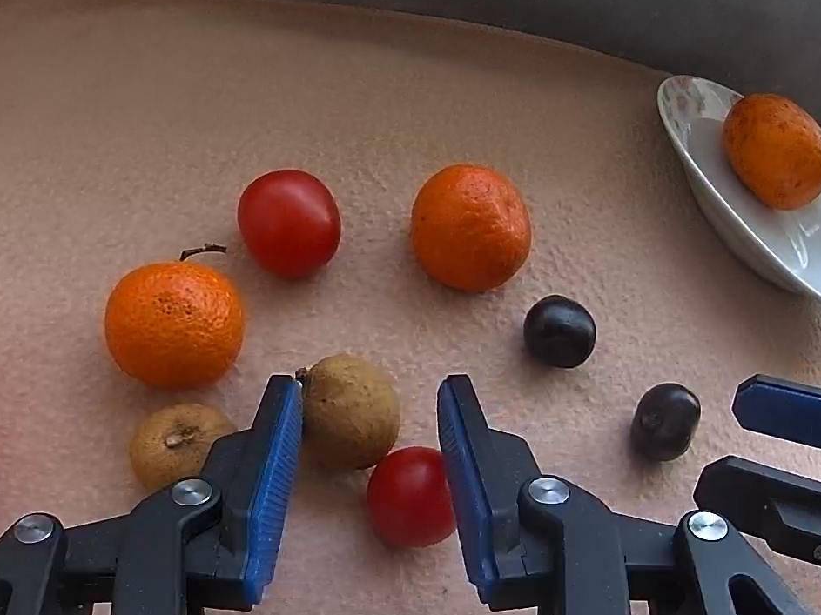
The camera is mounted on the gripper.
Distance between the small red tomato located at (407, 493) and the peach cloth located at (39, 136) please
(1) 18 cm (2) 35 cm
1
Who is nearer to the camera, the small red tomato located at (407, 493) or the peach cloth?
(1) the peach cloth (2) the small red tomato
2
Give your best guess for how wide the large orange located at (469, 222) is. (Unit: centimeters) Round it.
4 cm
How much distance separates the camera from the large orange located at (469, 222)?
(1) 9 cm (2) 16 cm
2
